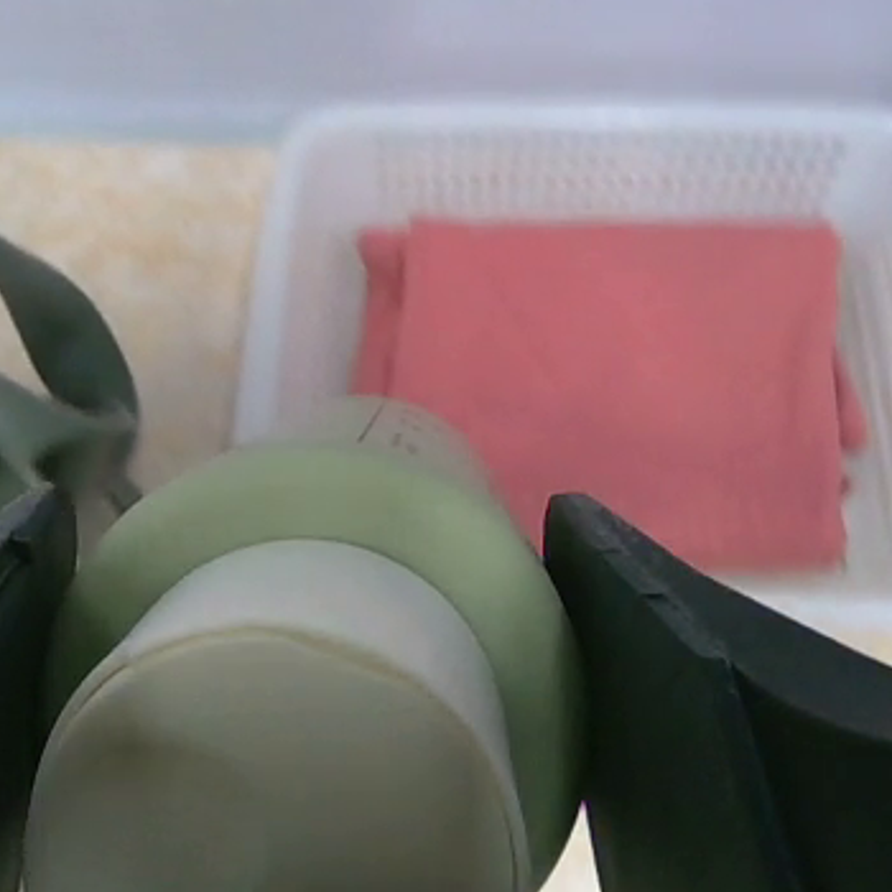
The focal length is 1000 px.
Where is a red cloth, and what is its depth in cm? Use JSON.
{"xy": [643, 365], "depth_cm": 53.1}
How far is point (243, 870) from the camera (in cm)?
8.6
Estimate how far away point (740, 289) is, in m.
0.538
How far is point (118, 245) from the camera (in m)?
0.634
